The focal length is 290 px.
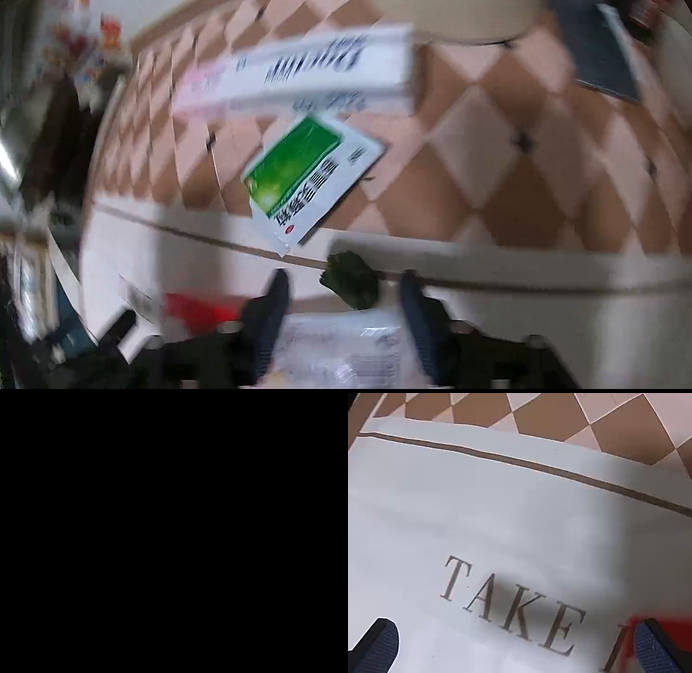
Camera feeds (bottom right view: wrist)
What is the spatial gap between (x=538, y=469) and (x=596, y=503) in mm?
47

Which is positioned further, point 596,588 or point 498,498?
point 498,498

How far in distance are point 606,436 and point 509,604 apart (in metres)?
0.130

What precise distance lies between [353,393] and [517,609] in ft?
1.140

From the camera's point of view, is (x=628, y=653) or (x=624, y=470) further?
(x=624, y=470)

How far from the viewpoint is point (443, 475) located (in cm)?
21.3

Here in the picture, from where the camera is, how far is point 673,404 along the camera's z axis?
17.6cm

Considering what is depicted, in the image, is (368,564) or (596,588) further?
(368,564)

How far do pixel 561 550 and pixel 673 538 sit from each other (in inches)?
2.70

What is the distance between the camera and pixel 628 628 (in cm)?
14.3

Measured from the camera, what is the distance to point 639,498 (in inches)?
6.48

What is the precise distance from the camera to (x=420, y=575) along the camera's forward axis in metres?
0.194

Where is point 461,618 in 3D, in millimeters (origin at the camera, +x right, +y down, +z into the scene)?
(-38, 55, 175)

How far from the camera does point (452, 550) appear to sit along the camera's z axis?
0.629 ft

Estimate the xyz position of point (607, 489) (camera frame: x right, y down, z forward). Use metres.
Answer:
(0.056, -0.028, 0.172)

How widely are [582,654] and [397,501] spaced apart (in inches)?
7.17

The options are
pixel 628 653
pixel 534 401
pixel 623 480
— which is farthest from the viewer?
pixel 534 401

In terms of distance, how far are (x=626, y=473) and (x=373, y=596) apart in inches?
8.17

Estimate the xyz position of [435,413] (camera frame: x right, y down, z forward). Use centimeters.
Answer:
(-7.8, -11.1, 24.0)

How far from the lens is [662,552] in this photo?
151mm

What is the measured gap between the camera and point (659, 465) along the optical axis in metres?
0.167

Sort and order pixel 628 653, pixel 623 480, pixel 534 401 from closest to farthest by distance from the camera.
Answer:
pixel 628 653, pixel 623 480, pixel 534 401

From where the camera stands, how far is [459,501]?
0.661 ft
